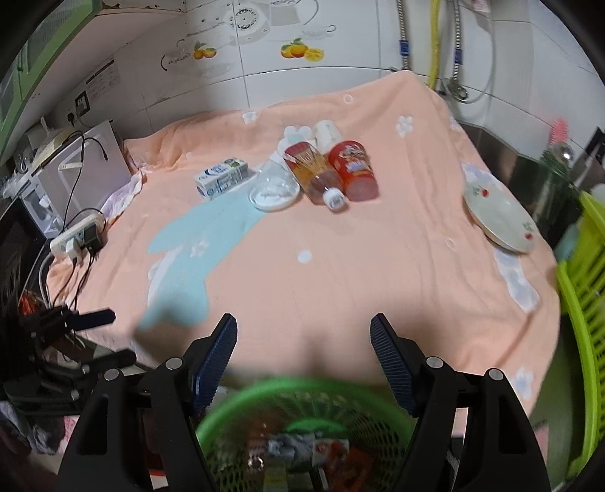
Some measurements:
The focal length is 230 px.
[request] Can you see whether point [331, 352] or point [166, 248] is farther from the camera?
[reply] Point [166, 248].
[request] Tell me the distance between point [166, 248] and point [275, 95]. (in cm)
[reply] 43 centimeters.
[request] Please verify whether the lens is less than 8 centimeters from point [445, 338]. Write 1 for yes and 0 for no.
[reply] 0
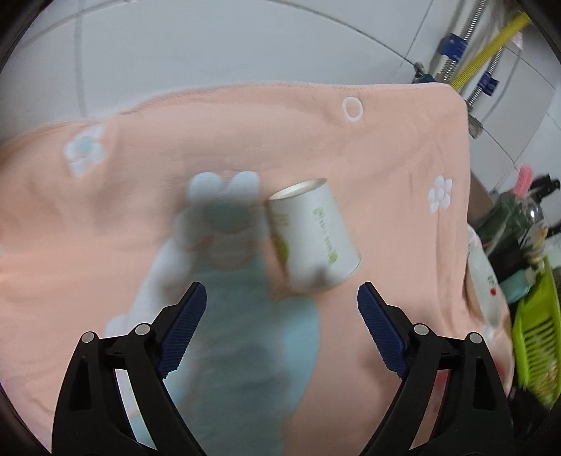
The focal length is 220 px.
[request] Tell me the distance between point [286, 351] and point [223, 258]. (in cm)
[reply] 11 centimeters.
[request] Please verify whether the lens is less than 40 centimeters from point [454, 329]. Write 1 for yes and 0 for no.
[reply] 1
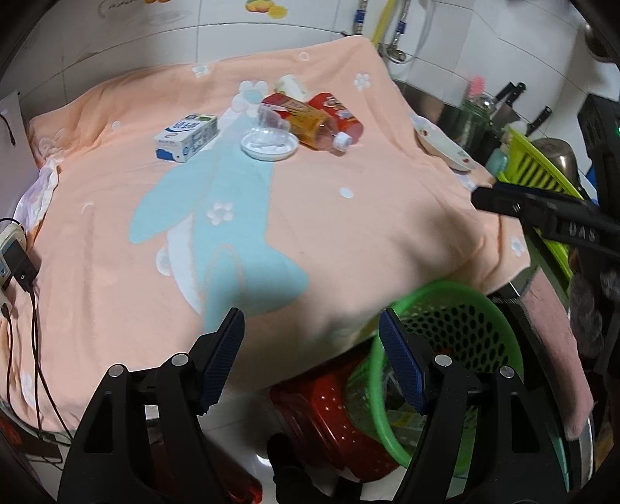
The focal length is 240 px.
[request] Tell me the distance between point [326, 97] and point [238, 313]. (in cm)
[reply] 43 centimeters.
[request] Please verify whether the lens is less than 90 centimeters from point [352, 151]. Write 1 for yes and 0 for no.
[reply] 1
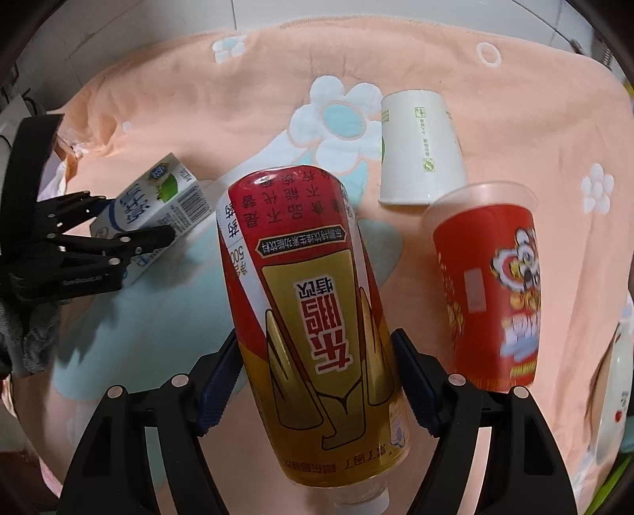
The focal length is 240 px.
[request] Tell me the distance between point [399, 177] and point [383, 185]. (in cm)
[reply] 2 centimeters.
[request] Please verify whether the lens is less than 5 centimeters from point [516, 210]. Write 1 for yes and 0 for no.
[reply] 0
